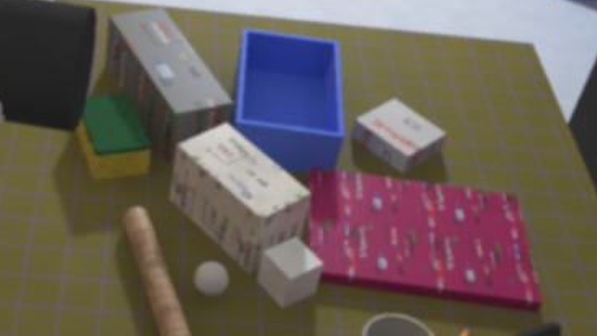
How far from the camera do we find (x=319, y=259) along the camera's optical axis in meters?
1.000

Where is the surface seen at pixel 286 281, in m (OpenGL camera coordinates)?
(-0.012, -0.105, -0.980)

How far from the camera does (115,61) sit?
120.3 cm

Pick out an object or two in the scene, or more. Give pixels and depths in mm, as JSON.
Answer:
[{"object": "block", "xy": [289, 271], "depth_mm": 982}, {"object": "box", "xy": [397, 135], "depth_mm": 1193}, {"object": "book", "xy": [420, 240], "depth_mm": 1086}]

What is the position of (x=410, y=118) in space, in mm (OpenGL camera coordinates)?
(129, 57, -1221)

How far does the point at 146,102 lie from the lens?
1.142m

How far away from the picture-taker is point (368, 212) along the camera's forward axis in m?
1.104

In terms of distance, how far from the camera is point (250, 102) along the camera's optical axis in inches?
48.40

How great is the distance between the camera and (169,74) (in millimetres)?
1127

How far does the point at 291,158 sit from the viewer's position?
1.142 m

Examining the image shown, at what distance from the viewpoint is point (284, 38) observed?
1.251 meters
